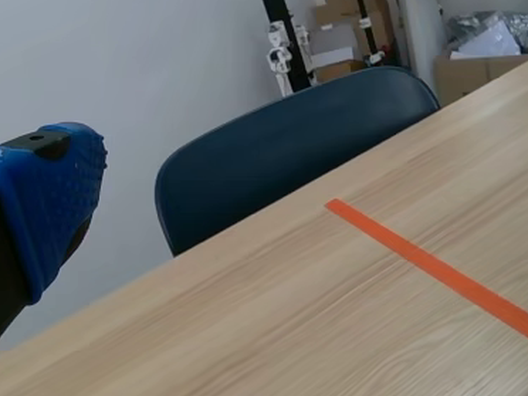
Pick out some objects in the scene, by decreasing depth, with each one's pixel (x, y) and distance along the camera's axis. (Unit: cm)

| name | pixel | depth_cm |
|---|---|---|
| cardboard box | [331, 73] | 244.1 |
| dark blue chair | [260, 158] | 78.3 |

